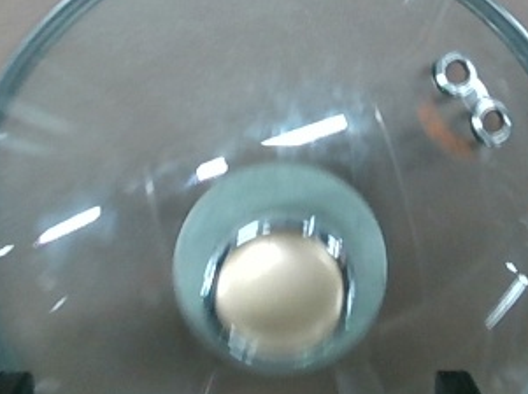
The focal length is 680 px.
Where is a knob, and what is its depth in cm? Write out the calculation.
Location: (278, 289)
Opposite edges: (214, 295), (344, 295)
Size in the image = 344 - 214 = 130 px
Real size ≈ 3.9 cm
Distance = focal length * real size / size in the image = 680 * 3.9 / 130 = 20.4 cm
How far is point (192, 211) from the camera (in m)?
0.236
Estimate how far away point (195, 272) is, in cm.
21.7
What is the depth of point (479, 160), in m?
0.253
